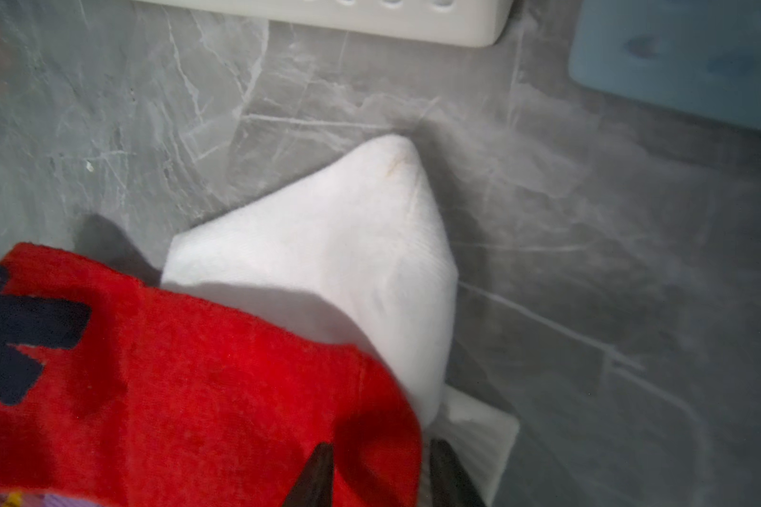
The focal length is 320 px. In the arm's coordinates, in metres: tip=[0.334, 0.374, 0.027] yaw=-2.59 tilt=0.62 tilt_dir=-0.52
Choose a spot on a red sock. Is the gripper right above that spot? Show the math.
Red sock: pixel (125, 394)
Going straight down, the gripper lands at: (374, 459)
Offset right in the image ~ -0.092 m
Offset up in the image ~ 0.012 m
Image right, in the arm's axes = (cos(yaw), sin(yaw)) = (cos(-2.59), sin(-2.59)) = (-0.852, -0.524)
Image up, in the arm's axes = (-sin(yaw), cos(yaw)) = (0.524, -0.852)
Move = offset right * image right + offset up * image up = -0.092 * (-0.852, -0.524) + 0.012 * (0.524, -0.852) = (0.085, 0.038) m
Goal = tip + move = (0.334, 0.374) + (0.085, 0.038) = (0.419, 0.412) m
Length of the move = sqrt(0.085**2 + 0.038**2) = 0.093 m
Lined up (within 0.02 m)? 0.093 >= 0.02, so no
